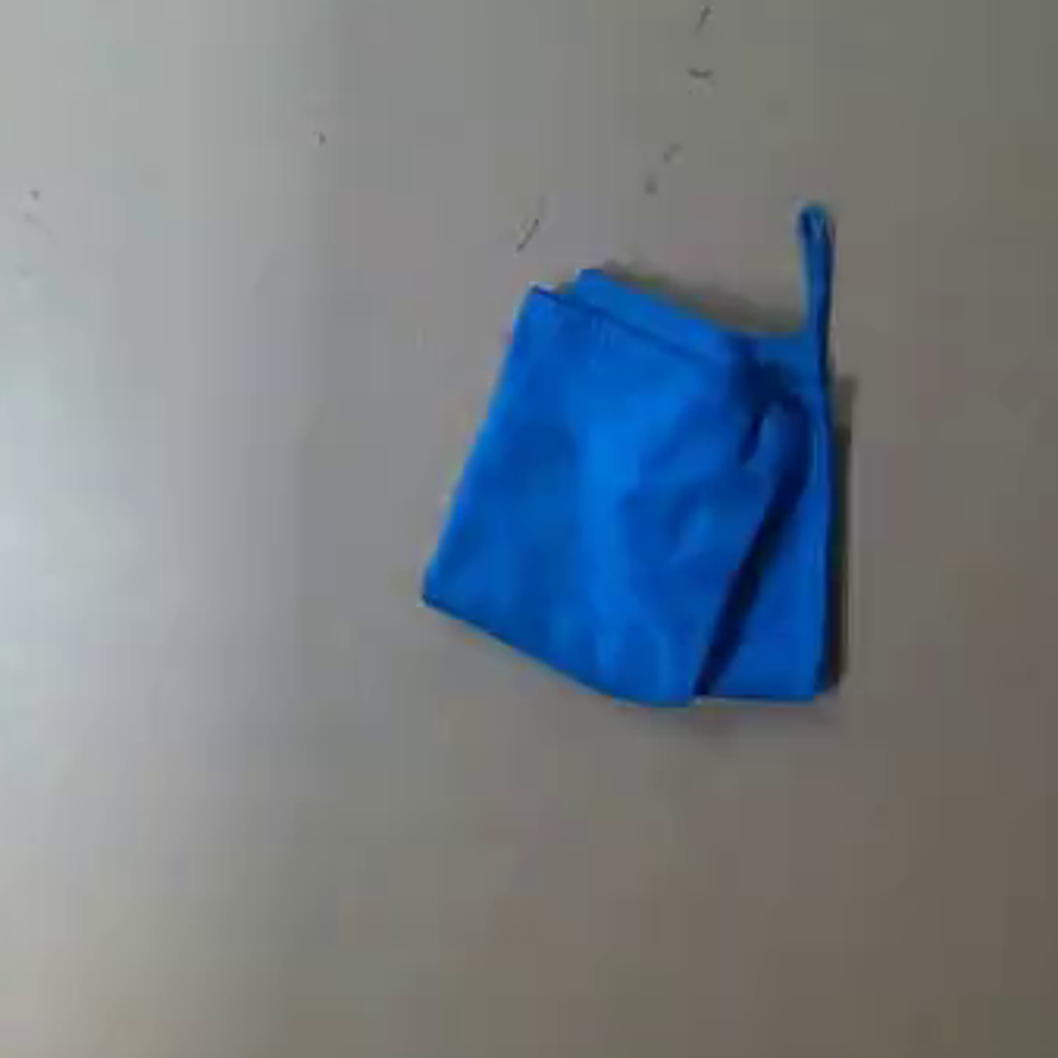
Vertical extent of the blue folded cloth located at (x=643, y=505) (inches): 1.3
